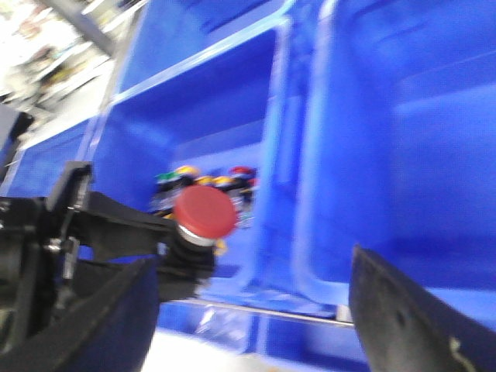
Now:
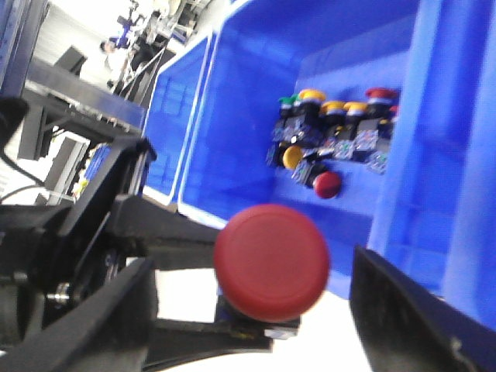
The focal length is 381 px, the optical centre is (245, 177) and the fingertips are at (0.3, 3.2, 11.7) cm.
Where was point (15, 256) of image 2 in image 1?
[21, 216]
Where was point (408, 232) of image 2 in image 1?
[271, 246]
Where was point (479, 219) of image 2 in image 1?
[309, 221]
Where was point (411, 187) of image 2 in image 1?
[271, 215]
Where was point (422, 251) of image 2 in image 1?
[278, 258]
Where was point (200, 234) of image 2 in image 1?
[143, 220]
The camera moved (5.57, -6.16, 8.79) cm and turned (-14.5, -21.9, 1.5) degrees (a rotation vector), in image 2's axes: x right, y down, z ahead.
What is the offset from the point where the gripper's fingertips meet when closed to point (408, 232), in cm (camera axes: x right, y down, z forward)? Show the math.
Match in image 1: (271, 246)
Lens distortion: small
With the camera's turn undone = (271, 246) rotated by (14.5, 21.9, -1.5) degrees = (429, 147)
Disparity in y = 147 − 232 = -85 px
Pixels from centre = 147 − 177 = -30 px
Depth = (focal length × move down − pixels from centre × move ahead) / disparity = (381 × (-6.16) − (-30) × 8.79) / (-85) = (-2346.96 − (-263.7)) / (-85) = -2083.26 / (-85) = 24.5 cm
Right of the camera = (x − centre x) × depth / focal length = (408 − 245) × 24.5 / 381 = 10.5 cm
Down from the camera = (y − centre y) × depth / focal length = (232 − 177) × 24.5 / 381 = 3.5 cm
Offset = (right, down, depth) − fingertips = (10.5, 3.5, 24.5) − (0.3, 3.2, 11.7) = (10.2, 0.3, 12.8) cm
Between the fingers? no
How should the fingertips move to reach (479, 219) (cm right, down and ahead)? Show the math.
Match in image 1: (309, 221)
Lens distortion: small
With the camera's turn undone = (309, 221) rotated by (14.5, 21.9, -1.5) degrees = (479, 118)
Disparity in y = 118 − 219 = -101 px
Pixels from centre = 118 − 177 = -59 px
Depth = (focal length × move down − pixels from centre × move ahead) / disparity = (381 × (-6.16) − (-59) × 8.79) / (-101) = (-2346.96 − (-518.61)) / (-101) = -1828.35 / (-101) = 18.1 cm
Right of the camera = (x − centre x) × depth / focal length = (479 − 245) × 18.1 / 381 = 11.1 cm
Down from the camera = (y − centre y) × depth / focal length = (219 − 177) × 18.1 / 381 = 2.0 cm
Offset = (right, down, depth) − fingertips = (11.1, 2.0, 18.1) − (0.3, 3.2, 11.7) = (10.8, -1.2, 6.4) cm
Between the fingers? no
